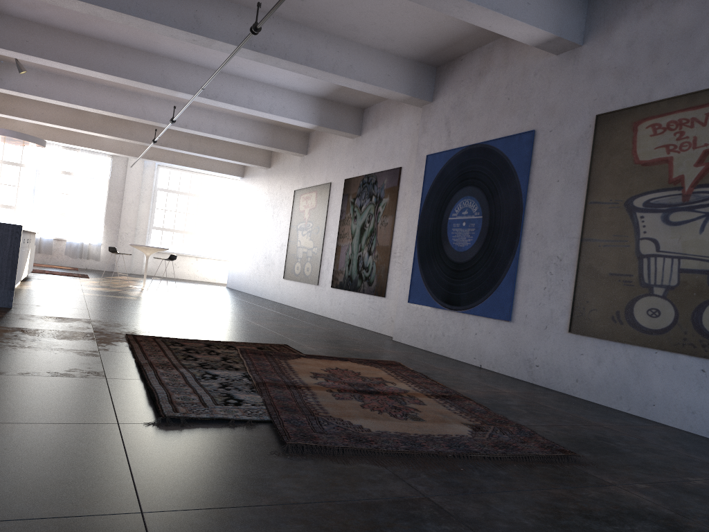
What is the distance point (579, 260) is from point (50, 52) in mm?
8169

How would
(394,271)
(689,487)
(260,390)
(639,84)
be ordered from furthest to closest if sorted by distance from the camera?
1. (394,271)
2. (639,84)
3. (260,390)
4. (689,487)

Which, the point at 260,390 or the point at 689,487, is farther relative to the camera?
the point at 260,390

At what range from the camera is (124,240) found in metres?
20.1

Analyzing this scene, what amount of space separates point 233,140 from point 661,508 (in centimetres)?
1222

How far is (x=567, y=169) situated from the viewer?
6202mm

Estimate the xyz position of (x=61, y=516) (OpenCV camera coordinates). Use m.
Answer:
(-1.00, 0.74, 1.93)

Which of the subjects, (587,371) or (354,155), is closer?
(587,371)

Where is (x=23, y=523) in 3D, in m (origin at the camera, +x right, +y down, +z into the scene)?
(-1.08, 0.74, 1.85)

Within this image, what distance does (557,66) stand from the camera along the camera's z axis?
6.51m

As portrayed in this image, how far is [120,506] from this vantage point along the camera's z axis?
2058 mm

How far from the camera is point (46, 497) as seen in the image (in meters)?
2.05

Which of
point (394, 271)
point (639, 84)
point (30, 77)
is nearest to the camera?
point (639, 84)

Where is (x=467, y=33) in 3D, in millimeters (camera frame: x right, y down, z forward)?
(1051, -2997, 7479)

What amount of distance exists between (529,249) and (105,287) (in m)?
9.11

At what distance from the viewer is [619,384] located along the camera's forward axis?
5.34 metres

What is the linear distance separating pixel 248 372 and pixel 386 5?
459 cm

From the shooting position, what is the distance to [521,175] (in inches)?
268

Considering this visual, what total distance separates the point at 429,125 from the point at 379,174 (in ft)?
6.38

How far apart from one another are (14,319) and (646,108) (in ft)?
20.8

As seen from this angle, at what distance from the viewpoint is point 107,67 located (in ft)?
31.0

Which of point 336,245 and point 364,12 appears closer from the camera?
point 364,12

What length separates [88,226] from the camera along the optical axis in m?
19.6
